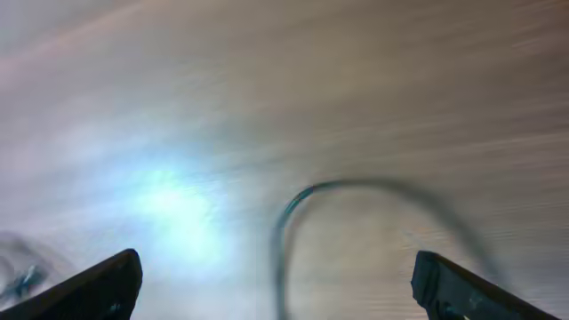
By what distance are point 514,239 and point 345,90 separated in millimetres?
170

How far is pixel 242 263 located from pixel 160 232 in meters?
0.095

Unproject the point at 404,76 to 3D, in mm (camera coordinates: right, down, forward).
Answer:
(104, -70, 242)

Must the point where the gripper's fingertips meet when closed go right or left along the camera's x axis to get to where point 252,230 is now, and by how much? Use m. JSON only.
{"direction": "left", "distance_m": 0.026}

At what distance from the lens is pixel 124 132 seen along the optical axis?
32.3 cm

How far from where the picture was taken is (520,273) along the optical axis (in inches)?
7.96

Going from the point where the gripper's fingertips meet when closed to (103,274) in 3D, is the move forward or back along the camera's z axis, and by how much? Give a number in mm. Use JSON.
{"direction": "back", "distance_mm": 20}

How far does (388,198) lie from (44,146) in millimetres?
407

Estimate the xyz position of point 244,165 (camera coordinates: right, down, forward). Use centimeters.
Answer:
(-3.5, 0.6, 27.5)

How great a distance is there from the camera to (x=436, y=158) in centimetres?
22.7

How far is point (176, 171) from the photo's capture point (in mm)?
297

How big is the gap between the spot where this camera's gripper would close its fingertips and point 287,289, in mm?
173

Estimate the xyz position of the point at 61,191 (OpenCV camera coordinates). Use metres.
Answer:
(-0.262, 0.039, 0.341)

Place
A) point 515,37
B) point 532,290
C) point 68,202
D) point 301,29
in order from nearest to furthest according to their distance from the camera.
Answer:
point 532,290
point 515,37
point 301,29
point 68,202

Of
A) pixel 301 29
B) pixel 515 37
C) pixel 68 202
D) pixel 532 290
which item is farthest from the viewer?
pixel 68 202

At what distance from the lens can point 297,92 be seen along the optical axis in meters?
0.268

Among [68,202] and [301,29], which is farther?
[68,202]

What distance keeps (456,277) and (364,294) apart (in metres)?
0.175

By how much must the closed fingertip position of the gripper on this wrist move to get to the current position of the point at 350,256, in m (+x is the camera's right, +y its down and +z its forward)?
(0.057, 0.045, 0.142)

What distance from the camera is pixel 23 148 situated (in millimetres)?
369

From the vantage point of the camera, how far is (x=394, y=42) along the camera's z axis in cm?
24.8

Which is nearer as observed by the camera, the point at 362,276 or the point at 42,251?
the point at 362,276

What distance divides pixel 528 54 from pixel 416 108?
0.088m

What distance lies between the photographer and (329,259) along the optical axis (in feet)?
0.793

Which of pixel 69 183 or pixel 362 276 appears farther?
pixel 69 183

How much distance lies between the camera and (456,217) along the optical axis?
21.8 centimetres

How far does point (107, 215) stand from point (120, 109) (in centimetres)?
12.0
